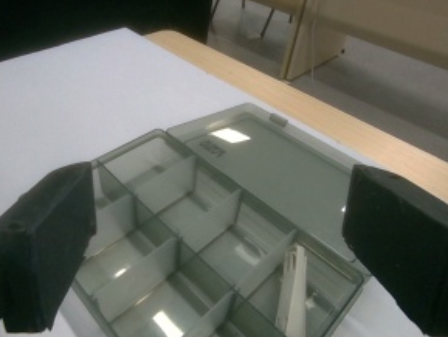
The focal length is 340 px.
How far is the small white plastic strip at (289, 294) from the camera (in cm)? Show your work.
Physical size ≈ 1.6 cm
Edge pixels: (279, 294), (306, 294)
Size in pixels = 306 - 279 = 27 px
Distance from the camera = focal length · physical size / size in pixels = 340 · 1.6 / 27 = 20.1 cm
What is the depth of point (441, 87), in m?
1.82
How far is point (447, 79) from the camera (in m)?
1.89
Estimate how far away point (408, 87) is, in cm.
179.9
